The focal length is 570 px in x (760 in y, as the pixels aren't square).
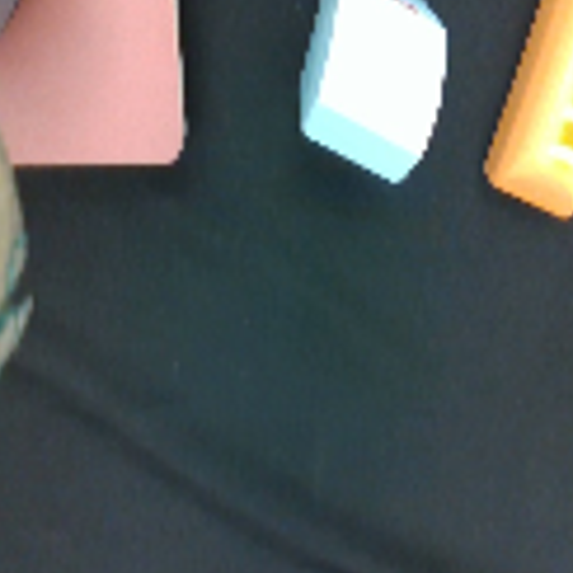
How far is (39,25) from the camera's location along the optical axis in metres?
0.28

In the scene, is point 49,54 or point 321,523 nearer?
point 49,54

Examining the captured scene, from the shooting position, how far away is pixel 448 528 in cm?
40.3

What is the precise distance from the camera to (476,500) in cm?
39.6

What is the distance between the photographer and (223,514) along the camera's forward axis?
1.293 feet

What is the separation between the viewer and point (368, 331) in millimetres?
353

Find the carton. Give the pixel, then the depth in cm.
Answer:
[378,82], 24.2 cm

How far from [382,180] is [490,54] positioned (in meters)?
0.07

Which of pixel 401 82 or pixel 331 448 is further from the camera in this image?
pixel 331 448

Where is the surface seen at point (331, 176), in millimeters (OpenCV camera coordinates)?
(25, -47, 321)

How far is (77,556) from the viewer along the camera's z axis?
40.2 cm

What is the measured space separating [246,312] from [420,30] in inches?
6.27

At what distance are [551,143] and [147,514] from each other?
0.991ft

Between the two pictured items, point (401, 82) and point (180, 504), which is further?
point (180, 504)

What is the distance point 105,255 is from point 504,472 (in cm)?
27.9

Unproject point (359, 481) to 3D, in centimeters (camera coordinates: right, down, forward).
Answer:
(4.9, 9.9, 38.9)

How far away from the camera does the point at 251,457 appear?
0.38 m

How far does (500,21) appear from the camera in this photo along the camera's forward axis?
298mm
